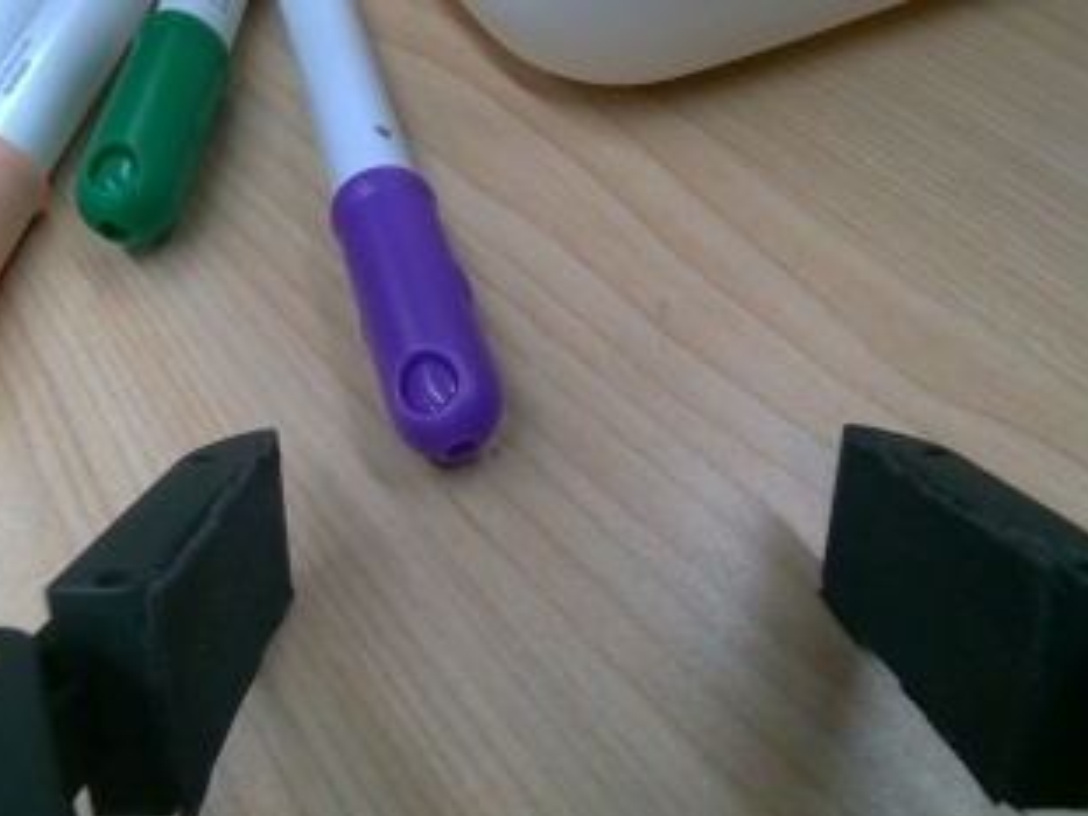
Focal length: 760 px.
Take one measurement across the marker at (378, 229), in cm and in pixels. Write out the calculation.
Physical size ≈ 1.7 cm
Edges: (340, 242), (439, 209)
Size in pixels = √((439 − 340)² + (242 − 209)²) = 104 px
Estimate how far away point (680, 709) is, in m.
0.096
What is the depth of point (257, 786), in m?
0.092
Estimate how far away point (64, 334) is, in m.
0.124
